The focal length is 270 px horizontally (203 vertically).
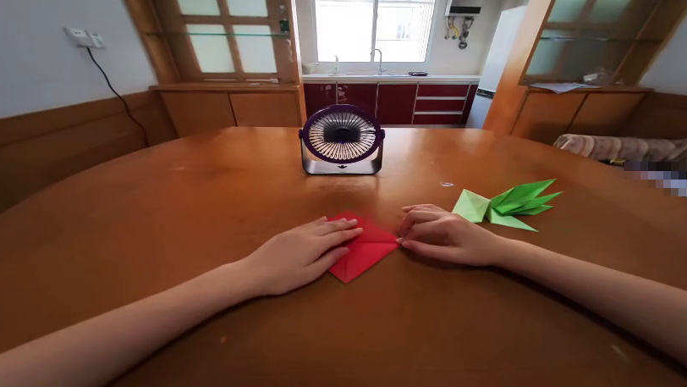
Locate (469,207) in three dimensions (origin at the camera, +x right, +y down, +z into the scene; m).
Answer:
(0.204, 0.030, 0.429)

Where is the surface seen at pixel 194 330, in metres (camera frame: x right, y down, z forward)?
(-0.125, 0.154, 0.248)

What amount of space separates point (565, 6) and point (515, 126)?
0.924 meters

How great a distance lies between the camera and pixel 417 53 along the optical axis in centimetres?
301.9

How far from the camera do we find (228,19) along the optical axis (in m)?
1.576

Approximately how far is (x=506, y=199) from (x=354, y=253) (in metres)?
0.271

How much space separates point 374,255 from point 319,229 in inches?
3.12

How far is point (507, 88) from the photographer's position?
1752 mm

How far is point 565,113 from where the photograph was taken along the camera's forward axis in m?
1.722

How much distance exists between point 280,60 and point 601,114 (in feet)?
7.362

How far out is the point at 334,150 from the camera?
1.715 feet

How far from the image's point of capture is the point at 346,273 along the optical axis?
1.013 feet

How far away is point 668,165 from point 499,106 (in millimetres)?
1069

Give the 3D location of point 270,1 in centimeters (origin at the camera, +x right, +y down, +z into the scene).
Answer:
(-41.1, -146.0, 145.3)

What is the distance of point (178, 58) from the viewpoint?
5.591 ft

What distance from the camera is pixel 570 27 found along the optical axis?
155.2 centimetres

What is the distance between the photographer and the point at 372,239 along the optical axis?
35.5cm
